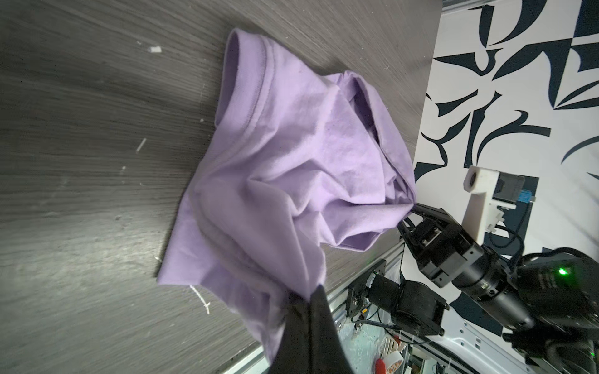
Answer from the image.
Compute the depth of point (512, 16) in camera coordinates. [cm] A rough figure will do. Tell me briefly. 59 centimetres or so.
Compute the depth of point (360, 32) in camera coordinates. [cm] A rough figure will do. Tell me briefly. 31 centimetres or so.
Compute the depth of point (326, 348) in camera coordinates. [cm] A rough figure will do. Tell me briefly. 6 centimetres or so.
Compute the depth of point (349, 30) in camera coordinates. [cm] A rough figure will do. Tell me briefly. 29 centimetres or so.
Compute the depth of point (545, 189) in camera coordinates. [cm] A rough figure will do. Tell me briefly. 54 centimetres or so.
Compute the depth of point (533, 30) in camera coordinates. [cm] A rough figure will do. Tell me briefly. 56 centimetres or so.
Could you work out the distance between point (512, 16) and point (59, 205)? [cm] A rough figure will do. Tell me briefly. They're about 97 centimetres apart.
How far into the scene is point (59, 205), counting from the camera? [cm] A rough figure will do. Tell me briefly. Roughly 11 centimetres from the viewpoint.
